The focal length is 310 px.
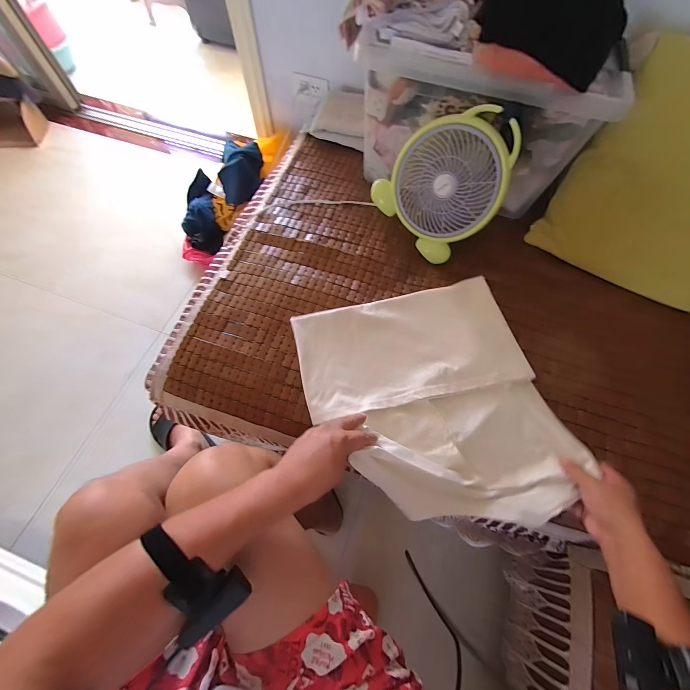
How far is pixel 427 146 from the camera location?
1.844 feet

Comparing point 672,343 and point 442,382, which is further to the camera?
point 672,343

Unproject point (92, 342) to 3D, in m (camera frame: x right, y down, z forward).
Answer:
(-0.794, -0.007, 0.965)

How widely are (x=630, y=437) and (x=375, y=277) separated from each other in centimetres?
55.2

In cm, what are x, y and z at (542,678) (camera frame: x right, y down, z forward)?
(32.5, 54.8, 50.4)

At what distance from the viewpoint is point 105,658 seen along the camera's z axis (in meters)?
0.245

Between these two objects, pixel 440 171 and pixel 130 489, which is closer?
pixel 130 489

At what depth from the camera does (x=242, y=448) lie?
1.554ft

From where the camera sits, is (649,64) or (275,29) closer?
(649,64)

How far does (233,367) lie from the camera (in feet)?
1.916

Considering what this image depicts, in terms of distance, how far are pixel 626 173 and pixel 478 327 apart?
0.487 meters

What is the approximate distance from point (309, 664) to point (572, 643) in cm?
43.2

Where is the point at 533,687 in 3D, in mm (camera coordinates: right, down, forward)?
(320, 584, 522)

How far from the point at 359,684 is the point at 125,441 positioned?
0.992m

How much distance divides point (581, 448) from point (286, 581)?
1.587ft

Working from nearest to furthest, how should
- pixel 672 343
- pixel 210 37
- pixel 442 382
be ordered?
pixel 442 382, pixel 672 343, pixel 210 37

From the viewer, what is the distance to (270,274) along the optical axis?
664 mm

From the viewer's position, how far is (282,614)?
0.359 metres

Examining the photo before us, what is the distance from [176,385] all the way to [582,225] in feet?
3.190

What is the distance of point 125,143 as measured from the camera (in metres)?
1.813

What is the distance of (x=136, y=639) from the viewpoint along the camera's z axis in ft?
0.864

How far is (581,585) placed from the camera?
1.644 feet

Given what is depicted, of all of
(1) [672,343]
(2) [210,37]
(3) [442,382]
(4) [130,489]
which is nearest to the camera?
(4) [130,489]
